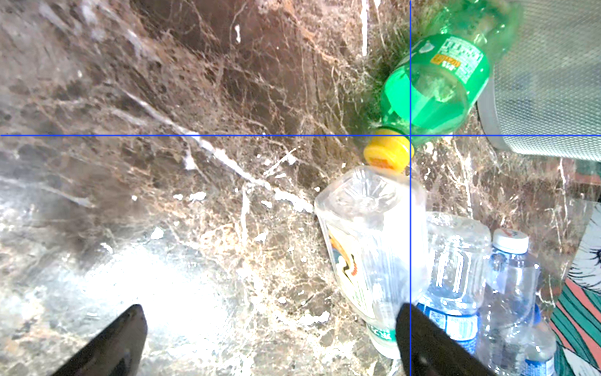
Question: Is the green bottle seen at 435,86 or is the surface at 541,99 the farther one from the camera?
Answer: The surface at 541,99

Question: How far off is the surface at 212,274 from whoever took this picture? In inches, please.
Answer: Approx. 6.6 in

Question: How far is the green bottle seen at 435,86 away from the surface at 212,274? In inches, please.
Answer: Approx. 7.5 in

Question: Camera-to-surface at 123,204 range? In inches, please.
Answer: Approx. 5.1 in

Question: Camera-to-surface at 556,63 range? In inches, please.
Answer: Approx. 10.0 in

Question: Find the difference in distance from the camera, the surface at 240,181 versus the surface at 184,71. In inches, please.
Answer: Approx. 1.3 in

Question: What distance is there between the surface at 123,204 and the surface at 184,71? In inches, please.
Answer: Approx. 3.0 in

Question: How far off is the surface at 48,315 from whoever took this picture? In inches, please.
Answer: Approx. 4.7 in

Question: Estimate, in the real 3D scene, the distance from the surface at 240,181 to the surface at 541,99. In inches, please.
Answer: Approx. 11.8 in

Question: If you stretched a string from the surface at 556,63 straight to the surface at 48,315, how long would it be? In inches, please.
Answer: Approx. 16.4 in

